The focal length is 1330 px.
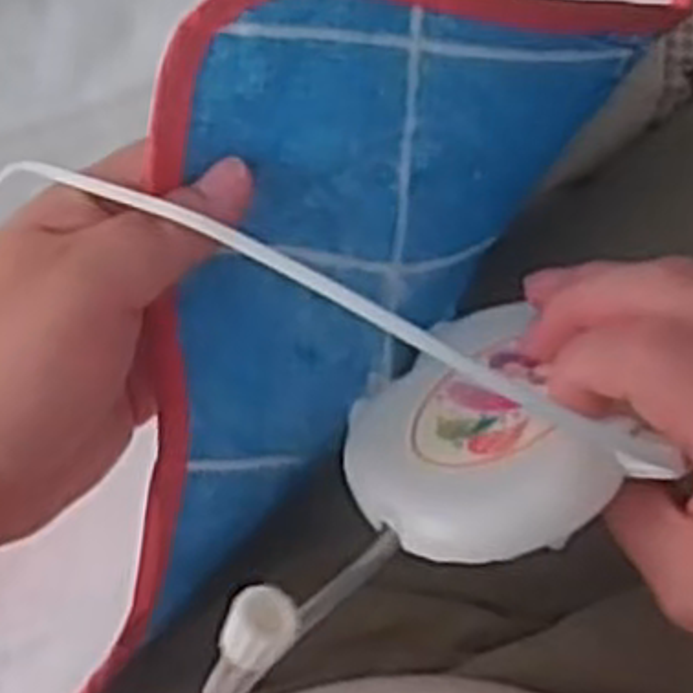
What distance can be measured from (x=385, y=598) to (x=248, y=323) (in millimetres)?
108

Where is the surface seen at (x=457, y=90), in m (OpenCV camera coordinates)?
(0.032, -0.076, 0.396)

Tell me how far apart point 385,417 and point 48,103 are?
0.796 feet

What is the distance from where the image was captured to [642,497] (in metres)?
0.366

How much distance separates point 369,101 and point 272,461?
0.114m

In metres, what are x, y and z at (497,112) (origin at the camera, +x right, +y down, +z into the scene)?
(0.046, -0.072, 0.414)

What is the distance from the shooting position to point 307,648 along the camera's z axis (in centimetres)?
43.2

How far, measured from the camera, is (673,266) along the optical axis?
14.09 inches

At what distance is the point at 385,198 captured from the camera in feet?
1.292

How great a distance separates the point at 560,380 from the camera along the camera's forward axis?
1.155 ft

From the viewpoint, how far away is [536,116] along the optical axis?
0.434 m

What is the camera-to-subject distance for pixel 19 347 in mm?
338

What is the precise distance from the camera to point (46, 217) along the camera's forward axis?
0.360 m

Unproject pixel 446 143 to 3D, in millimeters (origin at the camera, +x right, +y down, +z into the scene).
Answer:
(29, -61, 401)

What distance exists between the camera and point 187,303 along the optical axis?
0.384 m

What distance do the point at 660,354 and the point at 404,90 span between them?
0.110 m
